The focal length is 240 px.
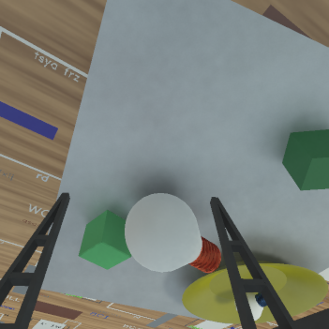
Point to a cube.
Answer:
(105, 241)

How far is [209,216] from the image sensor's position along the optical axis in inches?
9.28

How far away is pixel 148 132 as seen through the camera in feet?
0.556

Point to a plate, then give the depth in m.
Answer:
(285, 281), 0.315 m

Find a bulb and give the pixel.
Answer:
(168, 235)

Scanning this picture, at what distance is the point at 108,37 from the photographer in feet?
0.412

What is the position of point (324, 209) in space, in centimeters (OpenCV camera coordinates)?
(14.1, 3.9, 23.3)

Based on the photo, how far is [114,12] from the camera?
11.8 cm

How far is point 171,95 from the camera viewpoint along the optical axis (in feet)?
0.496

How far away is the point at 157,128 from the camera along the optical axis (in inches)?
6.58

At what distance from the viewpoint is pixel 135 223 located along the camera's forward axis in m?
0.177

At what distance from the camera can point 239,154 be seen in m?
0.186
